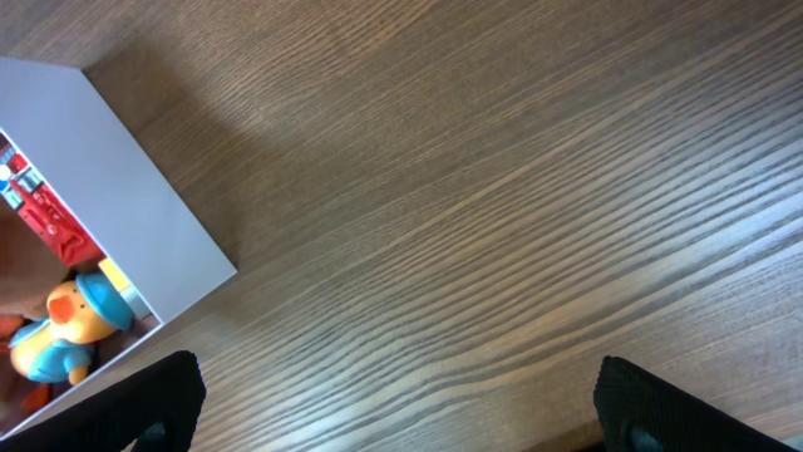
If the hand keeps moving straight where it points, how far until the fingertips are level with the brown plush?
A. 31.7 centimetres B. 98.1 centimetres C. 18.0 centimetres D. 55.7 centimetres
C
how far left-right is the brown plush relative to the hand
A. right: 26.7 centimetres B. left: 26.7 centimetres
B
